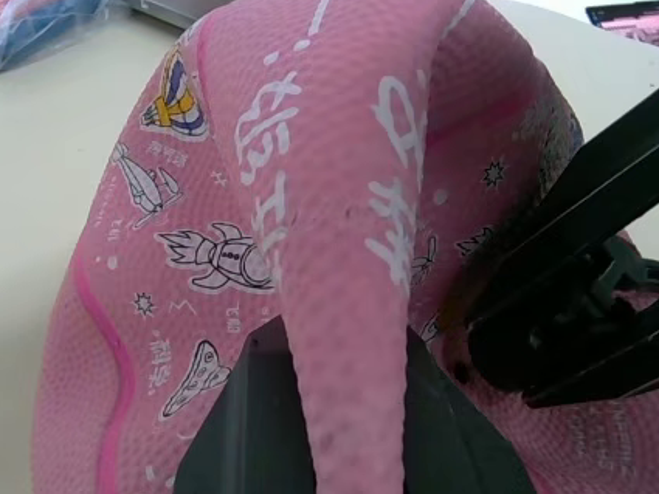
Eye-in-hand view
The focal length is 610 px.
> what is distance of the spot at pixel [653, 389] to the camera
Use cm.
11.8 centimetres.
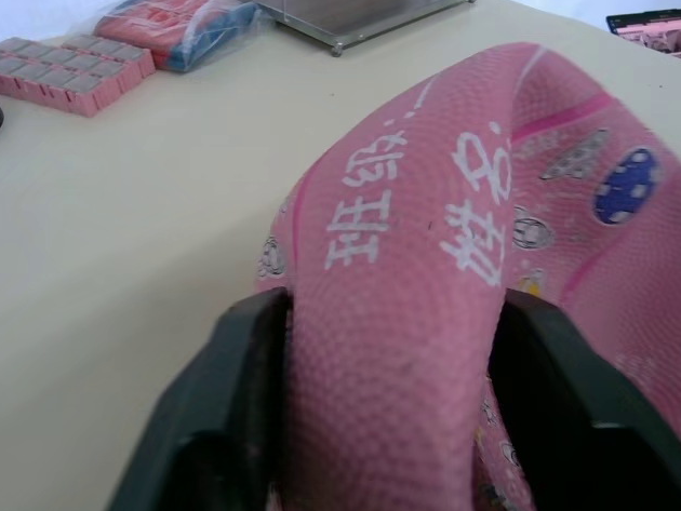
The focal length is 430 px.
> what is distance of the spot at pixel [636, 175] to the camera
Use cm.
10.7 centimetres.
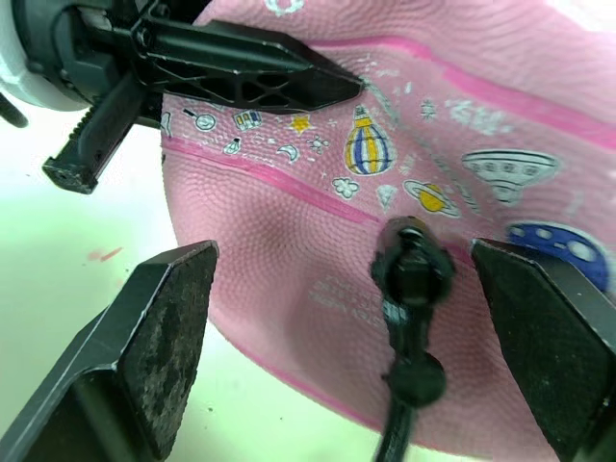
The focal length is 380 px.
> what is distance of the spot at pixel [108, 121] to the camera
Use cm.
11.6 centimetres.
